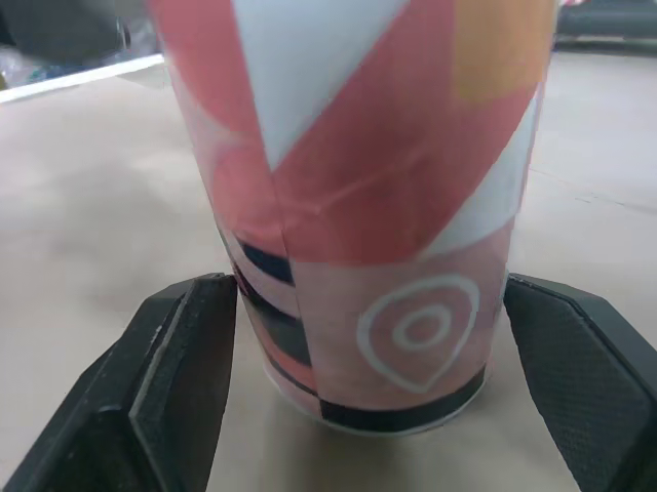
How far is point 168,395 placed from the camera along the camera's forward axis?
2.25 inches

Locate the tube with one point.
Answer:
[380,205]

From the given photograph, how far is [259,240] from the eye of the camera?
0.070m

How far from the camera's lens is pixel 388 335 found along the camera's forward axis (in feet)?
0.245

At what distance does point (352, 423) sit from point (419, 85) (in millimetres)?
75

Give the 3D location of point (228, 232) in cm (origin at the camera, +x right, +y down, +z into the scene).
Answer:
(-1.9, -0.3, 7.6)

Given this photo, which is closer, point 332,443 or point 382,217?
point 382,217

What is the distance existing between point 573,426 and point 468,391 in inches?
1.16

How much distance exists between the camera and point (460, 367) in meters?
0.088

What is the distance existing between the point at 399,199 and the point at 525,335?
0.159 feet

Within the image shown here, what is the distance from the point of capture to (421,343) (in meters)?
0.077

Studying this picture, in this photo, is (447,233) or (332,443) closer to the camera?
(447,233)

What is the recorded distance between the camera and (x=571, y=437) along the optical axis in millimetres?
71

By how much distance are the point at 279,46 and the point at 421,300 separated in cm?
4.6

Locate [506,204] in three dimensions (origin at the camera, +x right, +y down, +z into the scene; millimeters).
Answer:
(31, -7, 70)

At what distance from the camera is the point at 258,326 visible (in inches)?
3.57

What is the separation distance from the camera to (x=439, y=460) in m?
0.092
